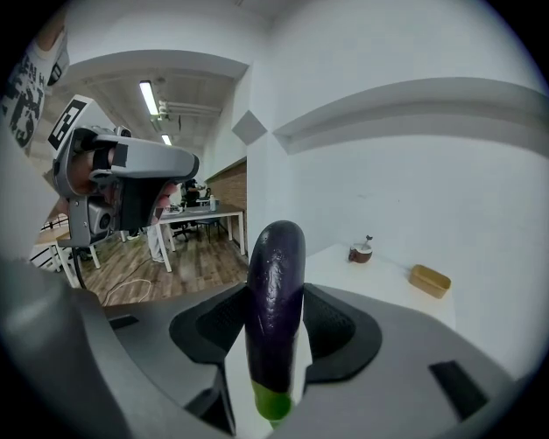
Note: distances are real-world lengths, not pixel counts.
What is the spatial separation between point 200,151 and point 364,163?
6284 millimetres

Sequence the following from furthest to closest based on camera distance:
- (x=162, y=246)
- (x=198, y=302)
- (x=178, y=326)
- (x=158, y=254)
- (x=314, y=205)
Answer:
1. (x=158, y=254)
2. (x=162, y=246)
3. (x=314, y=205)
4. (x=198, y=302)
5. (x=178, y=326)

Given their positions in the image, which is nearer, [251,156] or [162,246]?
[251,156]

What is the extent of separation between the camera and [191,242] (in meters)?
2.457

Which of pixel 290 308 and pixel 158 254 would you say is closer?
pixel 290 308

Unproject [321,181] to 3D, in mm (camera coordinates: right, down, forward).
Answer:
(299, -242, 791)

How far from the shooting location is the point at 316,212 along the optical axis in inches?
33.89

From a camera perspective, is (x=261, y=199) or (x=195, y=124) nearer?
(x=261, y=199)

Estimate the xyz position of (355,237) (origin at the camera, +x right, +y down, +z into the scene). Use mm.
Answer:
(439, 97, 643)

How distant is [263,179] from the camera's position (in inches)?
39.70

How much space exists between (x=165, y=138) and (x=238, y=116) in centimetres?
468.9

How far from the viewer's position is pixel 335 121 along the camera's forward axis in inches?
24.51

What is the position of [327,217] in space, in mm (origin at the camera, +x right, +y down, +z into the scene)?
(333, -14, 788)

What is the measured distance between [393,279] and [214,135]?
4247 mm

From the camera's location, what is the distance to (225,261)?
1928 millimetres

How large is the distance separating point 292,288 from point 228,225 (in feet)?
9.229

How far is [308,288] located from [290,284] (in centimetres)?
1.6

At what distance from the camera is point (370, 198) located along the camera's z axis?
0.553 meters

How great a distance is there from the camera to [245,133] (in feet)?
3.462

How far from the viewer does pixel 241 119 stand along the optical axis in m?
0.901

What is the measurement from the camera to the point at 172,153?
95 millimetres

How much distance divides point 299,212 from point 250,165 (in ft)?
2.113

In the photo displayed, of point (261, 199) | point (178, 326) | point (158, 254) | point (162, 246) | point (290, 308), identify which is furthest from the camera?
point (158, 254)
